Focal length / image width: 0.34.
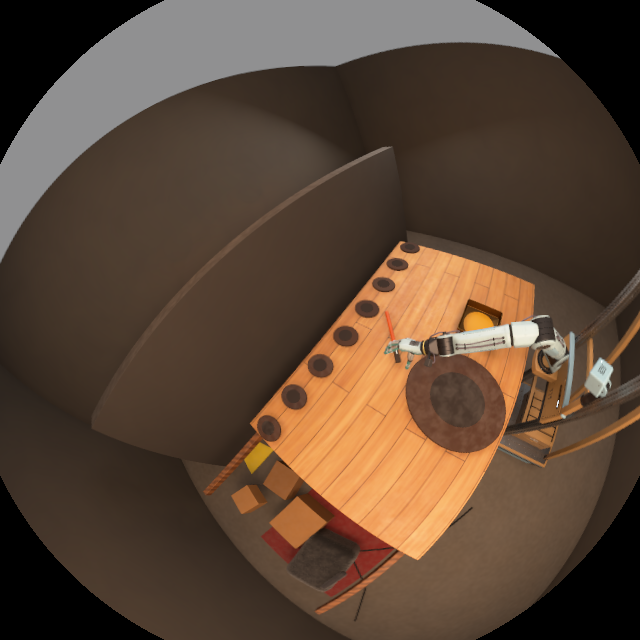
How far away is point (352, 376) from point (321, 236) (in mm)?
845

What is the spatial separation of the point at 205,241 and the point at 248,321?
863 mm

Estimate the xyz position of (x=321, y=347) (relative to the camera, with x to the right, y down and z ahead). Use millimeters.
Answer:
(9, 159, 1235)

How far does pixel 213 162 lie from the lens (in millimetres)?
1177

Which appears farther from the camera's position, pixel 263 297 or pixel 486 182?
pixel 486 182

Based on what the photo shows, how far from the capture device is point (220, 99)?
0.90 metres

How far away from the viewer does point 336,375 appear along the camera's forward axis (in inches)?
43.20

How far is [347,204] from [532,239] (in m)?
2.34

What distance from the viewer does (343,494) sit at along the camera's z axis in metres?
0.72

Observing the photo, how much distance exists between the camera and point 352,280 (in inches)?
66.23

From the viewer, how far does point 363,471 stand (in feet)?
2.49

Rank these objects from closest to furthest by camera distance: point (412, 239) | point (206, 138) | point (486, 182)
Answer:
1. point (206, 138)
2. point (486, 182)
3. point (412, 239)

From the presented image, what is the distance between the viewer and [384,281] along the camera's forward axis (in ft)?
4.44

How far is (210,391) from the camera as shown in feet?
3.49

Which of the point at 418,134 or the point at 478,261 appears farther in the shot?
the point at 478,261

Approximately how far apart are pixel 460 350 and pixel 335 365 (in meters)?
0.66

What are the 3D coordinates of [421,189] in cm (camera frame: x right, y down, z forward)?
(131.4, -168.9, 220.3)

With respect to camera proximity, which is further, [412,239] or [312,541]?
[412,239]

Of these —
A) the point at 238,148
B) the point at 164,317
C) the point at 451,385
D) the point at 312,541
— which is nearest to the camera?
the point at 164,317

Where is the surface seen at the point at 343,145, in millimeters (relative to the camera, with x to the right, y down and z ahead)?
(279, -2072, 1947)

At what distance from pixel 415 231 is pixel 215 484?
3.65m

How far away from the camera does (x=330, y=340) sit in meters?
1.24

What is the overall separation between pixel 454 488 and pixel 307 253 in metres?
1.43
